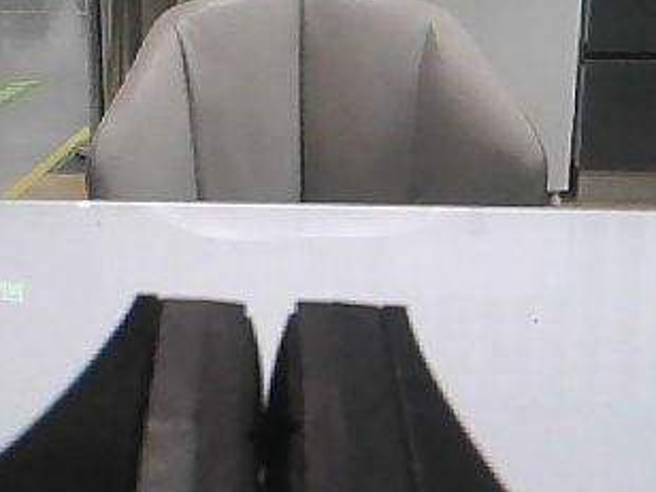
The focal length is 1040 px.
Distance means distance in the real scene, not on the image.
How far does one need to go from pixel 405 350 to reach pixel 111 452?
0.03m

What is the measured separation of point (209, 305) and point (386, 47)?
1.09 m

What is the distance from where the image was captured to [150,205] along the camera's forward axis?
926 mm

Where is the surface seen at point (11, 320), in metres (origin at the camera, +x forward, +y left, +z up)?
(0.689, 0.209, -0.049)

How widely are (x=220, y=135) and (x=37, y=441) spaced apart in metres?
1.09

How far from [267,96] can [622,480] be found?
2.468 feet

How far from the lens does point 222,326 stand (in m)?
0.11

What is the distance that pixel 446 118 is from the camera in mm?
1148

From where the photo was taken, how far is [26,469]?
82 mm

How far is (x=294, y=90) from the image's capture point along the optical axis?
1205 mm

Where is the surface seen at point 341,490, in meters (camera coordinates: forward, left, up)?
(0.084, -0.001, -0.019)

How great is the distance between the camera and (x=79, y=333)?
2.209 feet

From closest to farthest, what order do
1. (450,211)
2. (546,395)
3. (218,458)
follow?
(218,458), (546,395), (450,211)

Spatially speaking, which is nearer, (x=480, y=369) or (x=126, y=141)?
(x=480, y=369)

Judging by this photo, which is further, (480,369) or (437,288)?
(437,288)

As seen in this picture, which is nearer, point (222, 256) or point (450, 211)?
point (222, 256)

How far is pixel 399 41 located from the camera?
1181 mm

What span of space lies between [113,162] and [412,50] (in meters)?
0.36

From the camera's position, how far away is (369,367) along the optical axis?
101 mm

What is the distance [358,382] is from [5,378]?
1.805ft

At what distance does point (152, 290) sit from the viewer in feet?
2.43

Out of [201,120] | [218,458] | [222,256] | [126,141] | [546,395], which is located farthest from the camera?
[201,120]

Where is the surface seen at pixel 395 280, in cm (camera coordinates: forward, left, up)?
(77.0, -4.9, -2.4)
